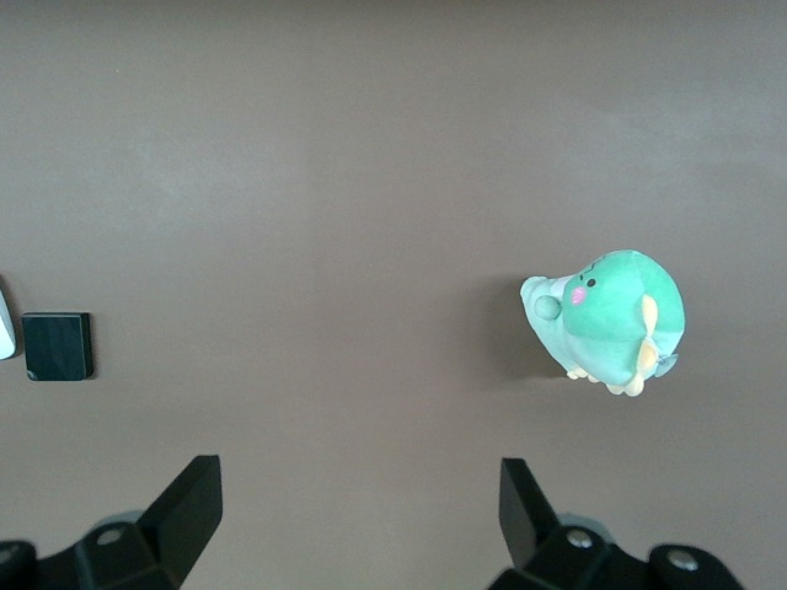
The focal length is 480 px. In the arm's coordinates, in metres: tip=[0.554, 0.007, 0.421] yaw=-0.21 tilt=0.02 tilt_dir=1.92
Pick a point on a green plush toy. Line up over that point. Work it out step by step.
Green plush toy: pixel (610, 320)
Spot straight below the gripper: (387, 310)
Gap right in the picture ≈ 0.197 m
Gap up in the picture ≈ 0.012 m, ignoring height (the point only appears below the landing spot because of the viewpoint)
Picture right, in the arm's axes = (cos(yaw), sin(yaw)) = (cos(-0.21), sin(-0.21)) = (0.978, -0.208)
Picture up, in the arm's axes = (-sin(yaw), cos(yaw)) = (0.208, 0.978)
Move = gap right × picture right + gap up × picture up = 0.197 × (0.978, -0.208) + 0.012 × (0.208, 0.978) = (0.195, -0.029) m
Target = tip + move = (0.554, 0.007) + (0.195, -0.029) = (0.749, -0.022) m
Distance to move = √(0.195² + (-0.029)²) = 0.197 m
Lined up before the move (within 0.02 m)? 0.197 ≥ 0.02, so no
